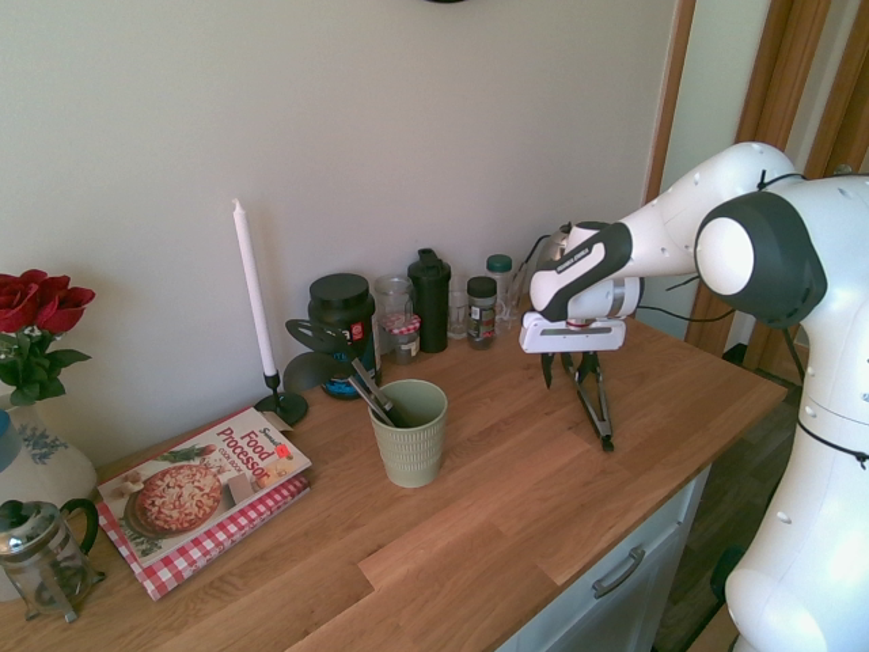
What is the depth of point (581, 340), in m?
1.015
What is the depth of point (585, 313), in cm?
83.9
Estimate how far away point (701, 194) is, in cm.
56.0
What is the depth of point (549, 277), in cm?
81.7
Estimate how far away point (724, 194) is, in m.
0.536
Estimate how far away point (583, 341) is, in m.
1.017
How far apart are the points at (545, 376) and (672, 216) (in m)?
0.514
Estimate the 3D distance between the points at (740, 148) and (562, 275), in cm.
29.0
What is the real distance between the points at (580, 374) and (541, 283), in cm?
32.8
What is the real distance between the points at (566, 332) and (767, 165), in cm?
51.7
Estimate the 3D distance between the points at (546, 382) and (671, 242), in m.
0.501
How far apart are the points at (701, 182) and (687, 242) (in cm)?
6.7
